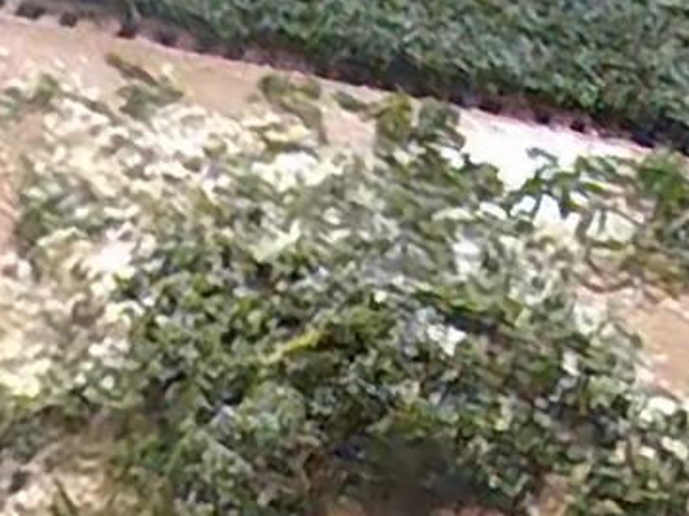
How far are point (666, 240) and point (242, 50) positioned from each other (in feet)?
0.93

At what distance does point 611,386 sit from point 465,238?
0.10 metres

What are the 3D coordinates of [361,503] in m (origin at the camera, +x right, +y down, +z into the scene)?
(0.007, 0.098, 0.468)

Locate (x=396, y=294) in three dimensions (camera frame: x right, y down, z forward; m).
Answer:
(0.023, 0.016, 0.500)

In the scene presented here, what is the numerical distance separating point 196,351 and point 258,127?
0.515 ft

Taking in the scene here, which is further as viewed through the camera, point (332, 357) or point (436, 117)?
point (436, 117)

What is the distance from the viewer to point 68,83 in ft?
2.08

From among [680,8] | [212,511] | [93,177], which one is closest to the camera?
[212,511]

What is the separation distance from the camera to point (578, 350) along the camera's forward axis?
20.01 inches

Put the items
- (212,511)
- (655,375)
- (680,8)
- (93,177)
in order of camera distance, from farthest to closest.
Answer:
1. (680,8)
2. (93,177)
3. (655,375)
4. (212,511)

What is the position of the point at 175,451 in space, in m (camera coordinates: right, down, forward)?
(-0.068, 0.079, 0.485)

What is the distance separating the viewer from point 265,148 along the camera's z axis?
0.60m

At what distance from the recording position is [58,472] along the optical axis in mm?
490

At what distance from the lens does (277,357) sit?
1.607 ft

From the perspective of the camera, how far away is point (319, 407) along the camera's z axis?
18.32 inches

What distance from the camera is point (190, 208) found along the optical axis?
1.820 feet

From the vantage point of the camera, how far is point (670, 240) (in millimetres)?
571

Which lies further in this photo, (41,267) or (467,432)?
(41,267)

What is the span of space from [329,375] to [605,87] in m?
0.31

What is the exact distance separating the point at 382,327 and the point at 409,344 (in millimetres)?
14

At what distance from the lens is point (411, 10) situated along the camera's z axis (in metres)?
0.71

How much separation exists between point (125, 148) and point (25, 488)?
7.49 inches
